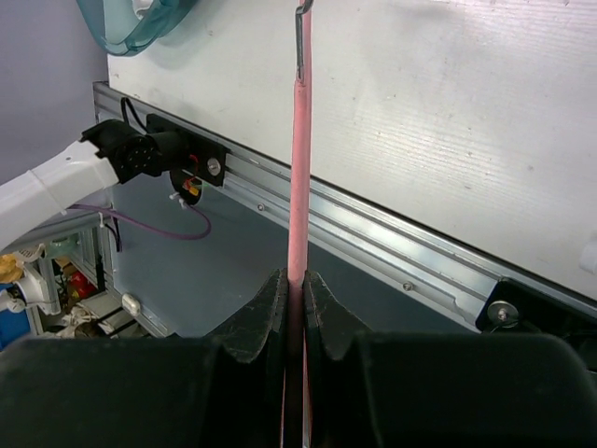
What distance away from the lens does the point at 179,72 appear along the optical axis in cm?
58.1

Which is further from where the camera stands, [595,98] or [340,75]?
[340,75]

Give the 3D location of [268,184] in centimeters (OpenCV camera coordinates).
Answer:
(-4.1, -5.6, 53.8)

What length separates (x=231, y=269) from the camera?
2.145 ft

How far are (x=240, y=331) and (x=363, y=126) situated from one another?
373mm

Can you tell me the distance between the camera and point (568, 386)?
0.030 metres

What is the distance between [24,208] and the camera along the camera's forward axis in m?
0.430

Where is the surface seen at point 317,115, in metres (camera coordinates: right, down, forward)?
(0.026, -0.132, 0.450)

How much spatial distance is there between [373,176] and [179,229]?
1.428ft

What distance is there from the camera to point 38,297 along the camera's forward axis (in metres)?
1.337

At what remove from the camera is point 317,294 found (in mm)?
109

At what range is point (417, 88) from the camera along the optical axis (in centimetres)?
36.9

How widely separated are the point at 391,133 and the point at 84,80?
2.129ft

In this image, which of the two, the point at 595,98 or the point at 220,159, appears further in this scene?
the point at 220,159

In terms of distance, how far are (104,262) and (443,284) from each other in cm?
90.8

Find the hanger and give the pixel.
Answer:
(299, 168)

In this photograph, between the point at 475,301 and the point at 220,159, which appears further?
the point at 220,159

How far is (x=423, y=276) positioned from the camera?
430mm
